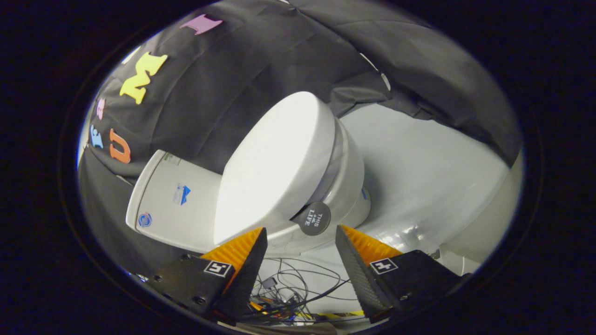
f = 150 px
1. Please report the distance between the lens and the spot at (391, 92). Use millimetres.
The estimated depth of the spot at (391, 92) from the camera is 644mm.
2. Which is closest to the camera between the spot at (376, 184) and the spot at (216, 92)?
Comparing how far the spot at (376, 184) and the spot at (216, 92) are from the camera, the nearer is the spot at (376, 184).
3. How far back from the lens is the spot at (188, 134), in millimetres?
The distance from the camera to the spot at (188, 134) comes out to 786mm.
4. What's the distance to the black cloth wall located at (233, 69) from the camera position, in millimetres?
The camera sees the black cloth wall located at (233, 69) at a depth of 592mm.
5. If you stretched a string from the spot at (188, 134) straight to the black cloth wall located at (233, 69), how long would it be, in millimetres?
The distance of the spot at (188, 134) from the black cloth wall located at (233, 69) is about 575mm.
